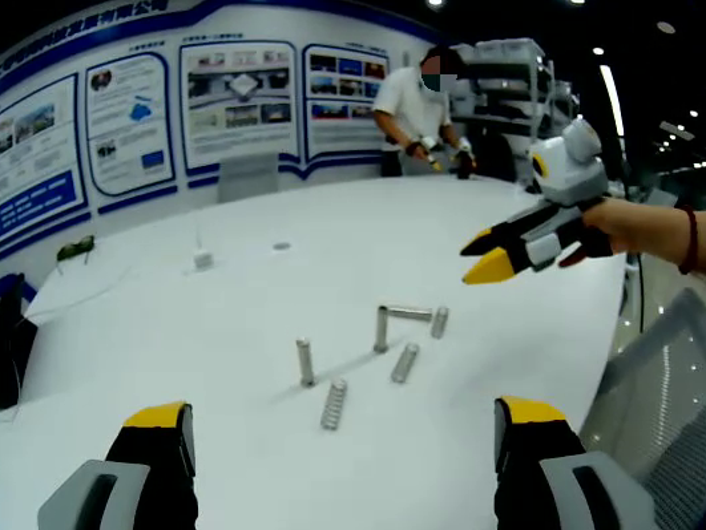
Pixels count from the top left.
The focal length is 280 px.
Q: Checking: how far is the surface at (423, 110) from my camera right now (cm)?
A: It's 141.0 cm away.
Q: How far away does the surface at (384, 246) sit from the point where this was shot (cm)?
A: About 59.3 cm from the camera.
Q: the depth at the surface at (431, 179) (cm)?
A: Around 143.3 cm.
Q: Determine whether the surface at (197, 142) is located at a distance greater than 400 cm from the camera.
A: No.
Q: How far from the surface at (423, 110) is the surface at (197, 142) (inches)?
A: Roughly 63.6 in in a straight line.
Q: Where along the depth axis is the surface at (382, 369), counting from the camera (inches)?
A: 11.3 in.
